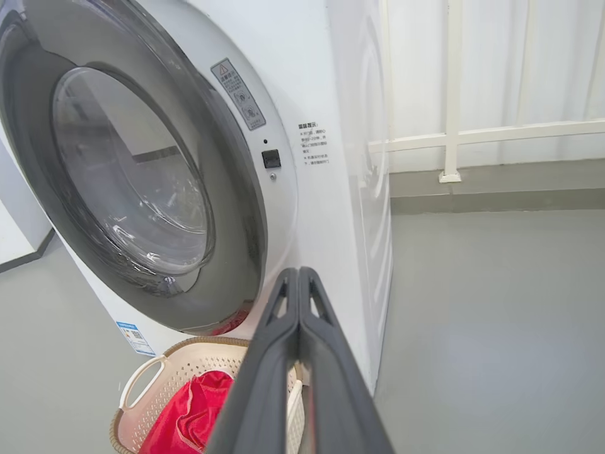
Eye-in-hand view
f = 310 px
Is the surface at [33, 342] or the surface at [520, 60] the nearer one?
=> surface at [33, 342]
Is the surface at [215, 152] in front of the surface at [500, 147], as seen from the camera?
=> yep
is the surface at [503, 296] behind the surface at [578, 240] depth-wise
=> nope
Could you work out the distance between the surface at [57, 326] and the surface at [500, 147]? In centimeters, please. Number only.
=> 179.9
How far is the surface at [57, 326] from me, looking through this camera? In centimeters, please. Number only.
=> 99.3
